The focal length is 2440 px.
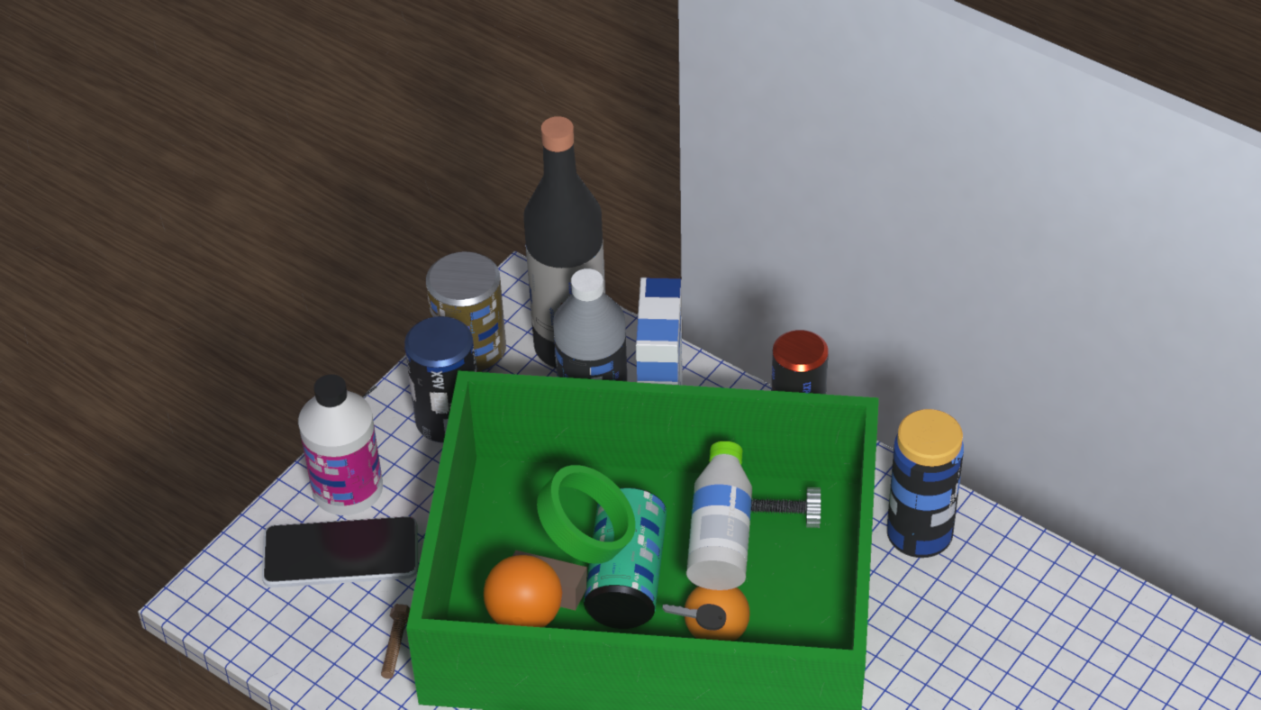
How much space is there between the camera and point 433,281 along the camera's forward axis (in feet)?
7.943

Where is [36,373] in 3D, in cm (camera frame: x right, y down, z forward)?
(-87.8, 2.7, 360.8)

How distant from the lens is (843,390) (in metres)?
2.958

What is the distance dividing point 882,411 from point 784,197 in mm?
314

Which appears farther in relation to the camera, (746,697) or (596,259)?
(596,259)

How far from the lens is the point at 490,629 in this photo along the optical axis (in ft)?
6.981

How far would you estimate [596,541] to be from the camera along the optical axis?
2.196 meters

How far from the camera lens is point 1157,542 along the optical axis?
277.3 centimetres

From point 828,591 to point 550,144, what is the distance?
49.3 cm

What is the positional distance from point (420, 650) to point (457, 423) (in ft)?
0.776

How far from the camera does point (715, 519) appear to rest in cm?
220.2

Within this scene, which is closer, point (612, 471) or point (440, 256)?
point (612, 471)

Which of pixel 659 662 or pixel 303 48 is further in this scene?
pixel 303 48

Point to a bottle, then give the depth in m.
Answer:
(721, 521), 2.200 m

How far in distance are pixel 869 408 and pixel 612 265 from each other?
4.842 feet

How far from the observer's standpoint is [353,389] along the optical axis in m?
3.572

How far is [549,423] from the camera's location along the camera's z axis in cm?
235.6

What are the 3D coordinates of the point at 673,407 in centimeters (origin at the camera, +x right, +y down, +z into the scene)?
(4.1, 5.0, 231.9)
